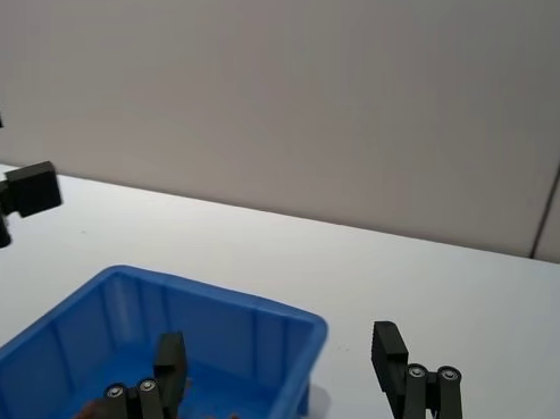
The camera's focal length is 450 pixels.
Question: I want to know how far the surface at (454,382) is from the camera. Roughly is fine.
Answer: 14 cm, roughly.

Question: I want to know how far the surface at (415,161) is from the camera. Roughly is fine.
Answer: 52 cm, roughly.

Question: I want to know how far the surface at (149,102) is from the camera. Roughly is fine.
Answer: 60 cm, roughly.

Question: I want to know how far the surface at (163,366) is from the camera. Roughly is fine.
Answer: 15 cm, roughly.

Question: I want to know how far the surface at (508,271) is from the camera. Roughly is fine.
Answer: 48 cm, roughly.

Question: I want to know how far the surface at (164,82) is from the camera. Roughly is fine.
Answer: 58 cm, roughly.

